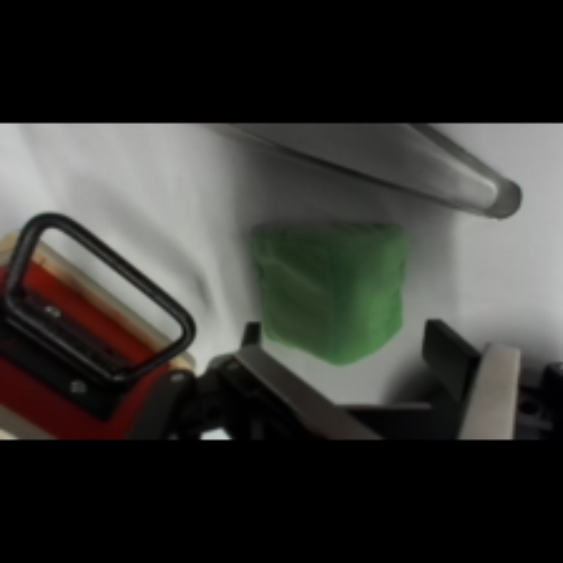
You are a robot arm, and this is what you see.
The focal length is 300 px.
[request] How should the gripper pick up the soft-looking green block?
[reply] Close the jaws gently on two opposite sides of it so it isn't squashed, then lift it straight up.
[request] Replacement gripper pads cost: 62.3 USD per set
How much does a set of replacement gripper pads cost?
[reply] 62.3 USD
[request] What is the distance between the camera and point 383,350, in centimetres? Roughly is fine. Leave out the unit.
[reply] 23
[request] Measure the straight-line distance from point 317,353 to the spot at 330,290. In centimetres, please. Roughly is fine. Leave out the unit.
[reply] 4
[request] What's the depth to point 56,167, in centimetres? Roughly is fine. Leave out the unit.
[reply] 18
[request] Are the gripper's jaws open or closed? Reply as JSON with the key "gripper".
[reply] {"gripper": "open"}
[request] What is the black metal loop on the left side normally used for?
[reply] As a handle, for gripping or pulling
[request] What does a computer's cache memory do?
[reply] It keeps recently or often used data close to the processor so it can be fetched faster.
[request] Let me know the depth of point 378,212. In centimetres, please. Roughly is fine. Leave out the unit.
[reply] 19
